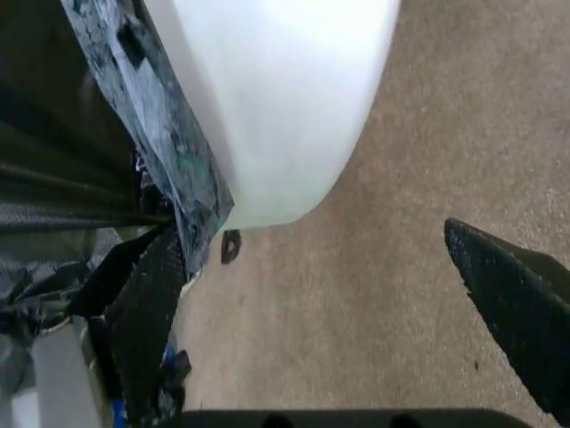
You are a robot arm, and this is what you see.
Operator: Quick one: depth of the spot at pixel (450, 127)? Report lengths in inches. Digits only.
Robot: 14.2
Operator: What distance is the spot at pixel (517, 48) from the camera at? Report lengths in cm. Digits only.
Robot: 32.6
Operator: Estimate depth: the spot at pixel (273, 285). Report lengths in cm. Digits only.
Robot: 51.2
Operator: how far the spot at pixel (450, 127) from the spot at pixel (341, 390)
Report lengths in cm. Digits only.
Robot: 29.7
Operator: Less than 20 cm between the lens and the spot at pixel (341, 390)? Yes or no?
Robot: No
